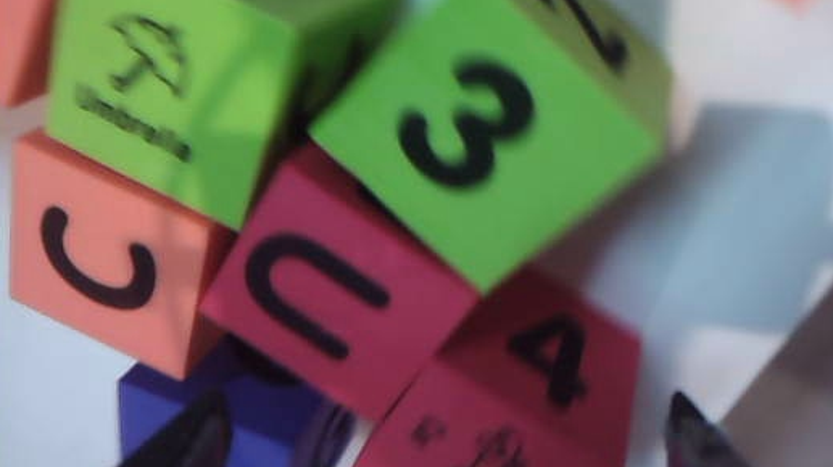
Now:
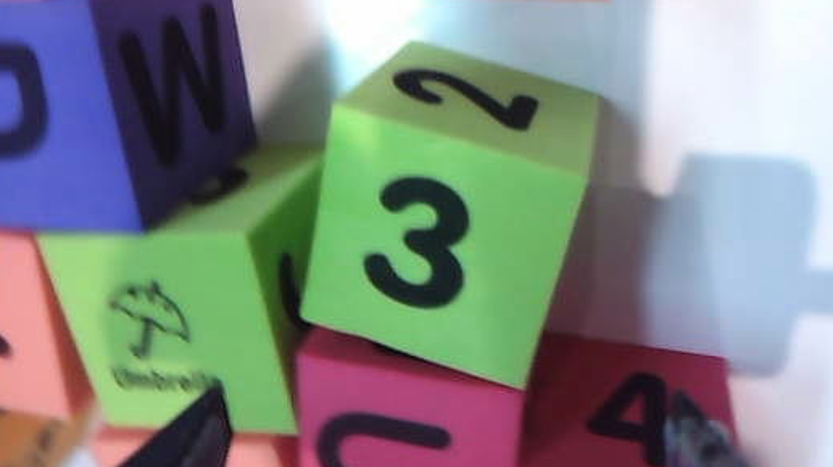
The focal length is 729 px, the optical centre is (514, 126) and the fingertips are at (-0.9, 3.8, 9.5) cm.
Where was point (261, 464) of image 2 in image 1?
[187, 242]
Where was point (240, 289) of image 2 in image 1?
[261, 77]
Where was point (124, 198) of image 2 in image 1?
out of view
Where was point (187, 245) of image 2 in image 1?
[232, 11]
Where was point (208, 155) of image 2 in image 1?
out of view
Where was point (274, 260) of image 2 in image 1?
[300, 66]
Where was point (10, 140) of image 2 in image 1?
out of view
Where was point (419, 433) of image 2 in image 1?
[361, 286]
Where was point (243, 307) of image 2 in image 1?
[253, 95]
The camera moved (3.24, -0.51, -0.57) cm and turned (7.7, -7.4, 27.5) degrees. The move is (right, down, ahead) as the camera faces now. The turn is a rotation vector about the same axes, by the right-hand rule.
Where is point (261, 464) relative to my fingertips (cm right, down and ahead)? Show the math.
Match in image 1: (187, 242)
Lens distortion: small
Corrected for the turn = (187, 242) rotated by (-7.7, 7.4, -27.5) degrees = (392, 453)
Shift in x = 392 - 261 = 131 px
Pixels from centre = 392 - 514 = -122 px
Depth = (focal length * move right - pixels from centre * move ahead) / shift = (729 * 3.24 - (-122) * (-0.57)) / 131 = (2361.96 - 69.54) / 131 = 2292.42 / 131 = 17.5 cm
Right of the camera = (x - centre x) * depth / focal length = (261 - 514) * 17.5 / 729 = -6.1 cm
Down from the camera = (y - centre y) * depth / focal length = (464 - 126) * 17.5 / 729 = 8.1 cm
Offset = (right, down, depth) - fingertips = (-6.1, 8.1, 17.5) - (-0.9, 3.8, 9.5) = (-5.2, 4.3, 8.0) cm
Between the fingers? no
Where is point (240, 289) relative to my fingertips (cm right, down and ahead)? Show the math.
Match in image 1: (261, 77)
Lens distortion: small
Corrected for the turn = (261, 77) rotated by (-7.7, 7.4, -27.5) degrees = (386, 269)
Shift in x = 386 - 240 = 146 px
Pixels from centre = 386 - 514 = -128 px
Depth = (focal length * move right - pixels from centre * move ahead) / shift = (729 * 3.24 - (-128) * (-0.57)) / 146 = (2361.96 - 72.96) / 146 = 2289 / 146 = 15.7 cm
Right of the camera = (x - centre x) * depth / focal length = (240 - 514) * 15.7 / 729 = -5.9 cm
Down from the camera = (y - centre y) * depth / focal length = (289 - 126) * 15.7 / 729 = 3.5 cm
Offset = (right, down, depth) - fingertips = (-5.9, 3.5, 15.7) - (-0.9, 3.8, 9.5) = (-5.0, -0.3, 6.2) cm
Between the fingers? no
